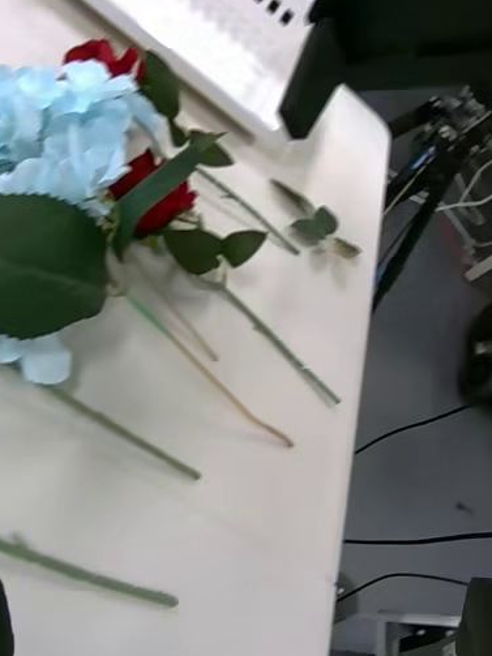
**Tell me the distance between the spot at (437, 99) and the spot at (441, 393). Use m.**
1.22 m.

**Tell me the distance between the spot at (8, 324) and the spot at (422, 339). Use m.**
2.10 m.

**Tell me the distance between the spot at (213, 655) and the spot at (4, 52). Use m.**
0.56 m.

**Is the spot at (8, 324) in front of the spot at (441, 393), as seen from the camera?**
Yep.

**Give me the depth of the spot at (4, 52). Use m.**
0.50 m.

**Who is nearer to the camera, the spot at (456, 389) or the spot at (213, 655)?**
The spot at (213, 655).

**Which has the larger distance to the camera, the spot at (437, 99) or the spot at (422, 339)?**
The spot at (422, 339).

